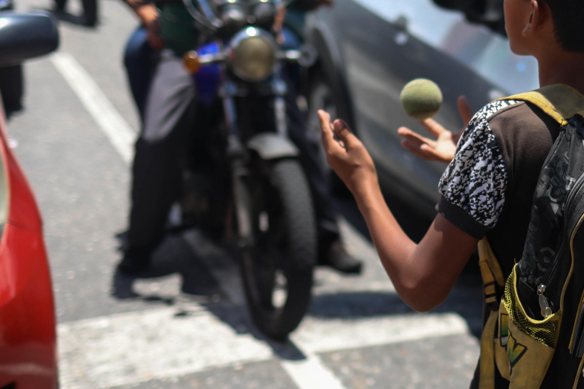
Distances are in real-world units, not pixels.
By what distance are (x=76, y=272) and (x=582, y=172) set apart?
12.9 feet

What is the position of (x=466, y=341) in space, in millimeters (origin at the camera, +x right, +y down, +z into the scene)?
(671, 567, 4521)

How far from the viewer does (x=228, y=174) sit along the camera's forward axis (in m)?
5.19

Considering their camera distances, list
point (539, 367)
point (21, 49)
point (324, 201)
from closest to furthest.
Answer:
point (539, 367)
point (21, 49)
point (324, 201)

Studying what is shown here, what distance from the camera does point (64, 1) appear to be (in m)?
14.1

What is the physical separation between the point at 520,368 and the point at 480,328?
9.61ft

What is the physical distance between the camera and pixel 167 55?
207 inches

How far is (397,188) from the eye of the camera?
5483 millimetres

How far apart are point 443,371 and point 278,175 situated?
38.7 inches

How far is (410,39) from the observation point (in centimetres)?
530

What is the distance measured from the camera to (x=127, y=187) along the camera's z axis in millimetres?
6872

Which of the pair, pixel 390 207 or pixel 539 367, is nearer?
pixel 539 367

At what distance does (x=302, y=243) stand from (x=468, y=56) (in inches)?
41.5

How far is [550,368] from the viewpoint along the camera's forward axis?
1.79m

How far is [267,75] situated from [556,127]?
10.2ft

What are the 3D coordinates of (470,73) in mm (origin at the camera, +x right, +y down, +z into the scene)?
(704, -479, 4644)

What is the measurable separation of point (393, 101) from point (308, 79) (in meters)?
1.42

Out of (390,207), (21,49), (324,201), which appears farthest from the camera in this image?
(390,207)

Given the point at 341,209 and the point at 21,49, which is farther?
the point at 341,209

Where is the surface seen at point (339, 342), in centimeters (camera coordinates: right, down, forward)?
(19, 57, 455)

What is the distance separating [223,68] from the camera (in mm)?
4921

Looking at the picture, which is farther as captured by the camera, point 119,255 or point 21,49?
point 119,255

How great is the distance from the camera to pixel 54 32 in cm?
433
